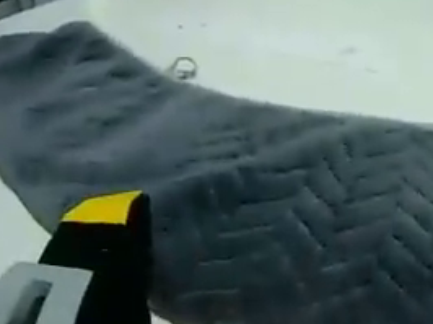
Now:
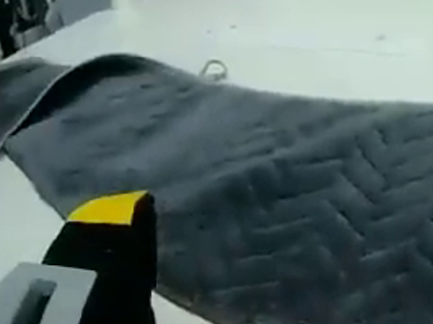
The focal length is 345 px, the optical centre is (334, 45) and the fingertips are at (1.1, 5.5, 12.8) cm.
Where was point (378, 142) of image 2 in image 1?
[343, 155]
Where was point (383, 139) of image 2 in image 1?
[348, 152]
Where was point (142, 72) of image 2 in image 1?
[111, 62]
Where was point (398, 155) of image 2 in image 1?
[361, 169]
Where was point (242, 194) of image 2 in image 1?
[205, 197]
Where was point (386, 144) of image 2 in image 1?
[350, 157]
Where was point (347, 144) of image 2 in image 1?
[313, 154]
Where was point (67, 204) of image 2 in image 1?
[31, 193]
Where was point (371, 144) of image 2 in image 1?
[337, 156]
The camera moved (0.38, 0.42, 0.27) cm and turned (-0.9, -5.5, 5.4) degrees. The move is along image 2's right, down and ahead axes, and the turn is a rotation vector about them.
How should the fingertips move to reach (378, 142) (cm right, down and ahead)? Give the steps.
In image 1: (343, 155)
Lens distortion: small
Corrected for the turn = (343, 155) rotated by (0.9, 5.5, -5.4) degrees = (386, 147)
Parallax in x = 386 - 378 = 8 px, too small to triangulate
Depth: about 18.9 cm
Right of the camera: about 2.5 cm
Down from the camera: about 5.5 cm
From the fingertips = (right, down, depth) - fingertips = (2.5, 5.5, 18.9) - (1.1, 5.5, 12.8) = (1.4, 0.0, 6.1) cm
Between the fingers? no
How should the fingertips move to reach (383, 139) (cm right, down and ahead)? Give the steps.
In image 1: (348, 152)
Lens distortion: small
Corrected for the turn = (348, 152) rotated by (0.9, 5.5, -5.4) degrees = (391, 144)
Parallax in x = 391 - 383 = 8 px, too small to triangulate
Depth: about 19.1 cm
Right of the camera: about 2.8 cm
Down from the camera: about 5.4 cm
From the fingertips = (right, down, depth) - fingertips = (2.8, 5.4, 19.1) - (1.1, 5.5, 12.8) = (1.7, -0.1, 6.3) cm
Between the fingers? no
